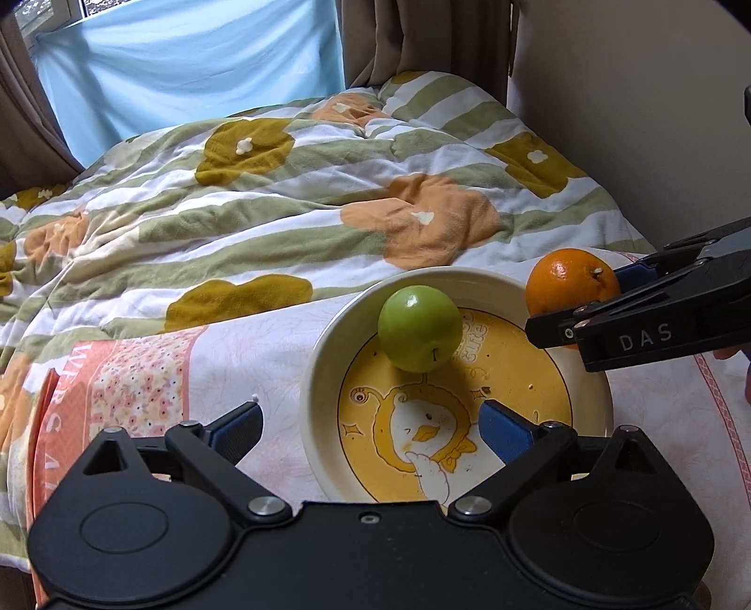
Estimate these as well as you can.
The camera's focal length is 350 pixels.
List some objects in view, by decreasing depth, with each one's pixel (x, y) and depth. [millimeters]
floral striped blanket: [256, 210], 624 mm
yellow and white plate: [372, 430], 216 mm
green apple: [420, 328], 205 mm

